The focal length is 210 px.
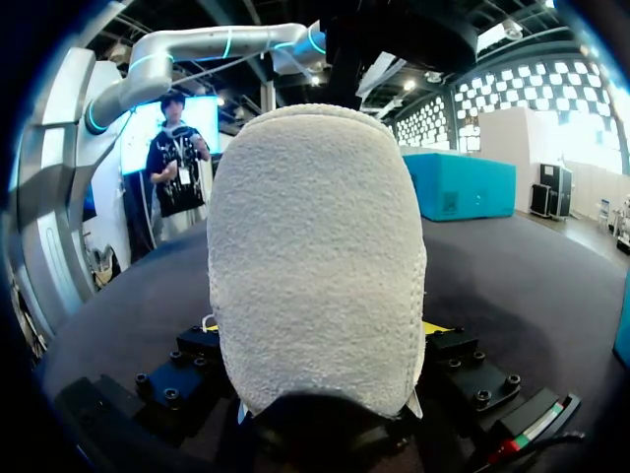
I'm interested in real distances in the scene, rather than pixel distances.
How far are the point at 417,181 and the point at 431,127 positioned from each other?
22.064 feet

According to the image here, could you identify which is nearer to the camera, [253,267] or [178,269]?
[253,267]

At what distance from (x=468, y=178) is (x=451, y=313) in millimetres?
349

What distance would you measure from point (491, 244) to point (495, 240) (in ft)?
0.08

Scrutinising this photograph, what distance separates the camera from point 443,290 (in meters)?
0.18

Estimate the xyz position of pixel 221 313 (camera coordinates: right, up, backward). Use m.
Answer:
(-0.031, -0.021, -0.053)

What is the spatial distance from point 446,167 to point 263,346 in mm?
427

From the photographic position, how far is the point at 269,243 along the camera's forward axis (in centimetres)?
5.1

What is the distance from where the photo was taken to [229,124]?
4512 mm

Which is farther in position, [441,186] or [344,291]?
[441,186]

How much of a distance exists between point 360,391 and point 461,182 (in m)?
0.45

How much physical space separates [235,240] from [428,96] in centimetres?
760.9

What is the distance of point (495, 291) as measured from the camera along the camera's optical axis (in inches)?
6.12

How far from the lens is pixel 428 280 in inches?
7.74

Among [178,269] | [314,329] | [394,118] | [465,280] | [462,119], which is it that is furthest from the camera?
[394,118]

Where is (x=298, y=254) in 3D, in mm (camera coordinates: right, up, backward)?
(-7, -3, -50)

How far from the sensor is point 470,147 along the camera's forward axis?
4194mm

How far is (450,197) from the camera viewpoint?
1.206 ft

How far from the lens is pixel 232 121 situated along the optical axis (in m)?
4.61

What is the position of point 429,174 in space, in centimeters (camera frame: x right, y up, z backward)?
(21.0, 14.0, -37.8)

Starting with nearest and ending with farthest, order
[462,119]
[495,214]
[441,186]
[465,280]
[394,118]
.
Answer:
[465,280], [441,186], [495,214], [462,119], [394,118]

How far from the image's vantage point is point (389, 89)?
5116mm
